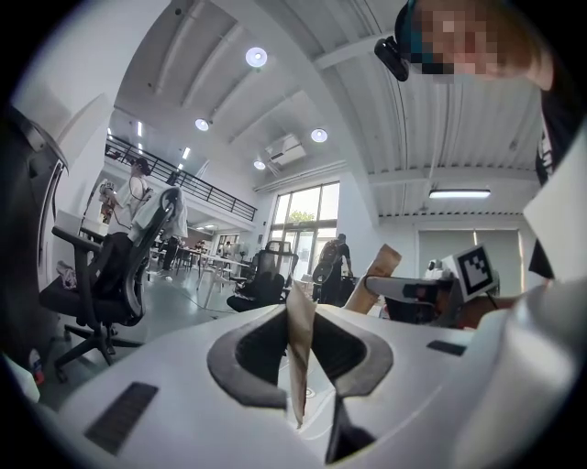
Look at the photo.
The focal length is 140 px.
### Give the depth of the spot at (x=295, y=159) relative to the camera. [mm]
It's roughly 5454 millimetres from the lens.

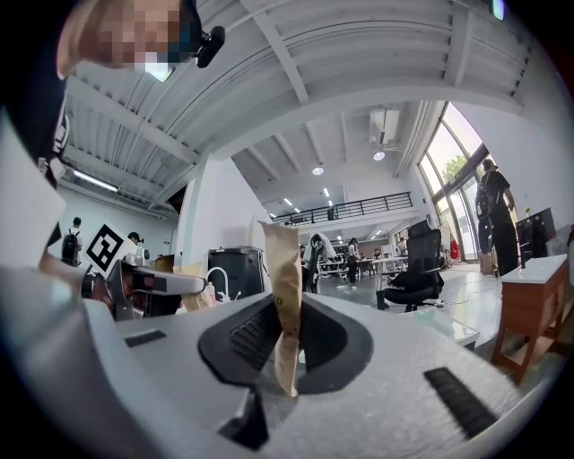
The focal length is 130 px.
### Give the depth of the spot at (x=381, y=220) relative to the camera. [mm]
It's roughly 5260 millimetres from the lens.

